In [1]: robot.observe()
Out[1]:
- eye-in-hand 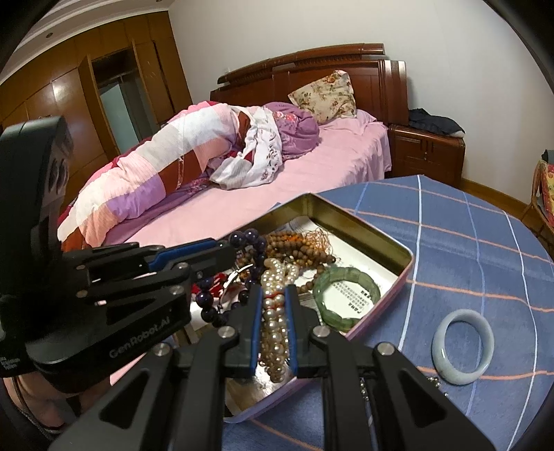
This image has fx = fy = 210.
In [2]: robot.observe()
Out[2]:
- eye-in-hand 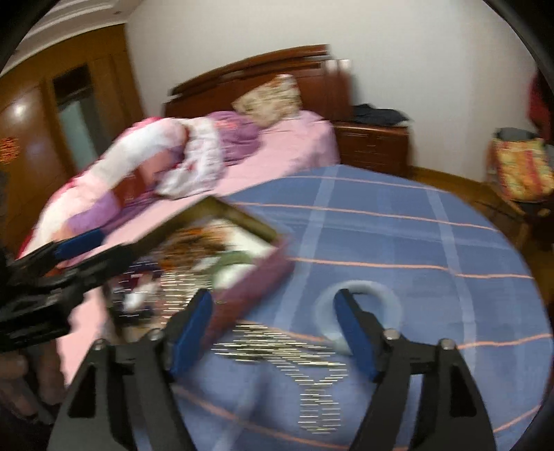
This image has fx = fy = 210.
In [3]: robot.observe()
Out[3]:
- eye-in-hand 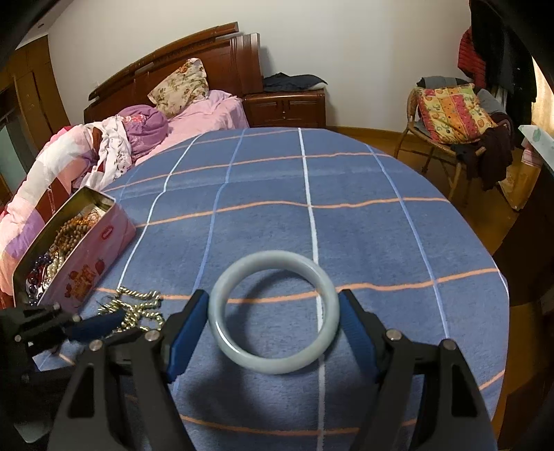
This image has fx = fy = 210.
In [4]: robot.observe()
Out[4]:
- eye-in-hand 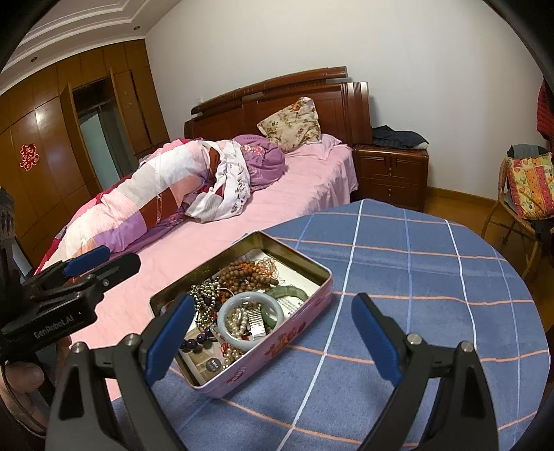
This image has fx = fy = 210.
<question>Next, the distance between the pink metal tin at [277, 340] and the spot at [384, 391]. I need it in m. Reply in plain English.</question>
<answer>approx 0.127 metres</answer>
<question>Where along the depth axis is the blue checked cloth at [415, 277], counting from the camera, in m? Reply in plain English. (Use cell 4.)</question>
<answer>Roughly 0.238 metres.</answer>
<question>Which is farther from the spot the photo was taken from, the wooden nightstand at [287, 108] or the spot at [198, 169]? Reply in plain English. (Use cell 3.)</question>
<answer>The wooden nightstand at [287, 108] is farther.</answer>
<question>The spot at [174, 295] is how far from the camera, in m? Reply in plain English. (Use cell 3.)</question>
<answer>0.153 metres, roughly.</answer>
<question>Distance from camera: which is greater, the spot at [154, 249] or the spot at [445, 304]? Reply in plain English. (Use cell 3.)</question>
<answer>Looks like the spot at [154, 249].</answer>
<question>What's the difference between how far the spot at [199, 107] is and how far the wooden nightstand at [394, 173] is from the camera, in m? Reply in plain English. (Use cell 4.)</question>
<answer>0.773 metres more distance.</answer>
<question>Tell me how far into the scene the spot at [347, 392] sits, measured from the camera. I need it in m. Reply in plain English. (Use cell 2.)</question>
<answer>Its depth is about 0.123 metres.</answer>
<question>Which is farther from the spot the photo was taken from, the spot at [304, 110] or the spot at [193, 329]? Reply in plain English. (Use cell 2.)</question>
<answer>The spot at [304, 110] is farther.</answer>
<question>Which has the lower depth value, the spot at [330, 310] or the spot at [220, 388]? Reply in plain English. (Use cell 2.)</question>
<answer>Looks like the spot at [220, 388].</answer>
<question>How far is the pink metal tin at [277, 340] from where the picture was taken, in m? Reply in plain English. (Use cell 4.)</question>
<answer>I'd estimate 0.198 metres.</answer>
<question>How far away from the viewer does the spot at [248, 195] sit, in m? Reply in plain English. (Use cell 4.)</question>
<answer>Looks like 0.882 metres.</answer>
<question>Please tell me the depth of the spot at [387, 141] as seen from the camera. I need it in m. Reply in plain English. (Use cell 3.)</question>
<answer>1.481 metres or so.</answer>
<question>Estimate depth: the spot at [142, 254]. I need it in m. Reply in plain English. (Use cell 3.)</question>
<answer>Around 0.188 metres.</answer>
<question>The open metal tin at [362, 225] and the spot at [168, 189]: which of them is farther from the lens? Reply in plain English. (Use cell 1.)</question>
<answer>The spot at [168, 189], by depth.</answer>
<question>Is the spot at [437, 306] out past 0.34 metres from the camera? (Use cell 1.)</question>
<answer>nope</answer>
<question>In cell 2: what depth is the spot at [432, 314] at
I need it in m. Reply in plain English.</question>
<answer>Depth: 0.146 metres.</answer>
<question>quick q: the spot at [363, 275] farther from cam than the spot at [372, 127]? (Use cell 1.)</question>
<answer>nope</answer>
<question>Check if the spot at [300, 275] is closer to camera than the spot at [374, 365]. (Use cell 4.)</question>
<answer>nope</answer>
